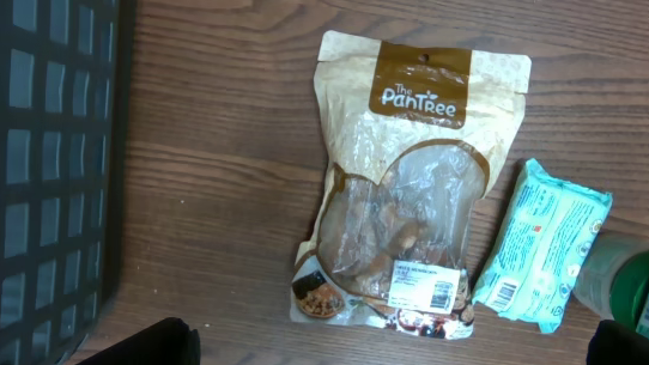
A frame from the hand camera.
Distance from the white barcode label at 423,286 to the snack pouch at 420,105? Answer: around 5.1 inches
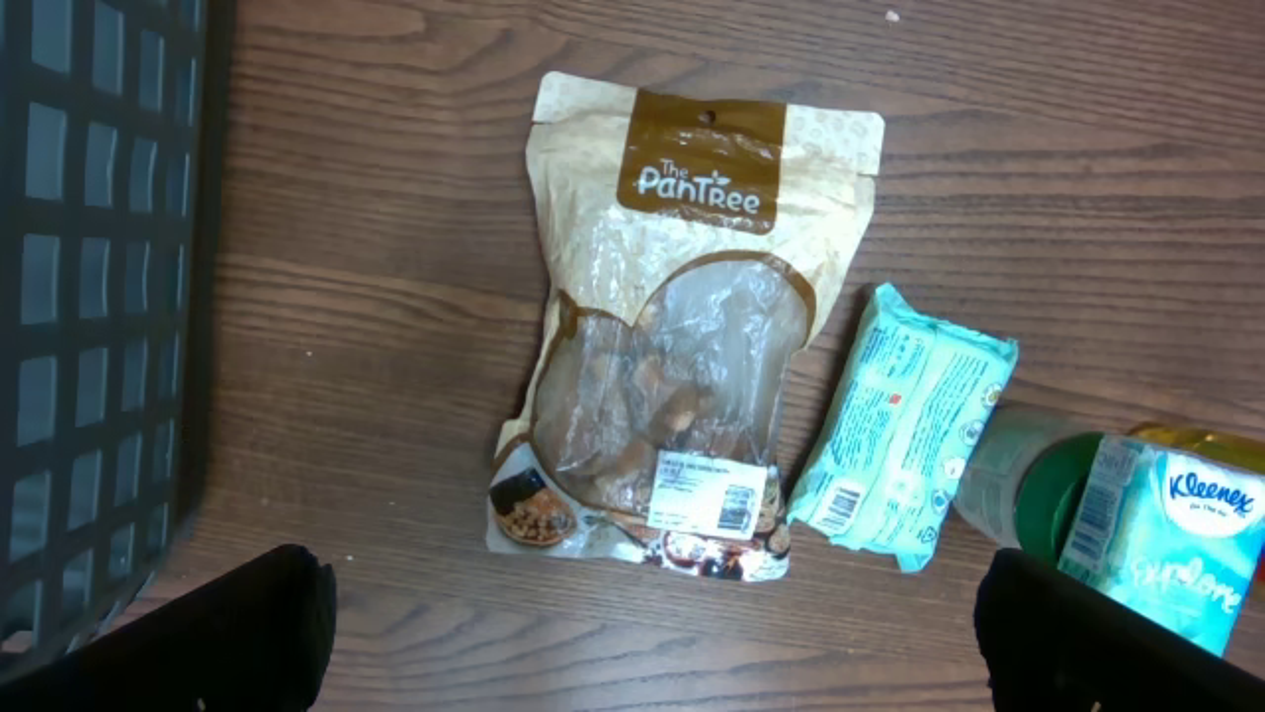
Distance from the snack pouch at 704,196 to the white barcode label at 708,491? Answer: around 5.1 inches
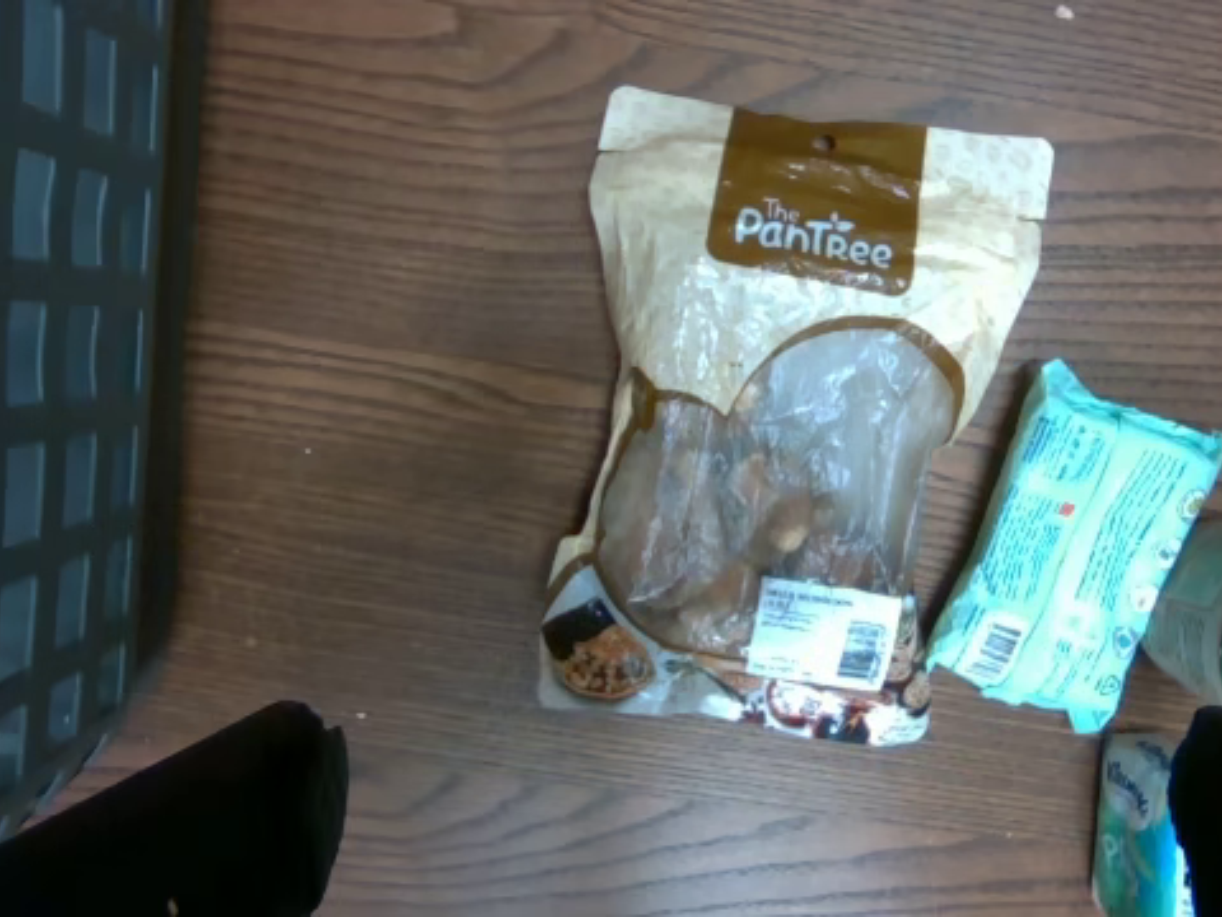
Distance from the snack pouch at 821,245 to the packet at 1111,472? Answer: around 5.1 inches
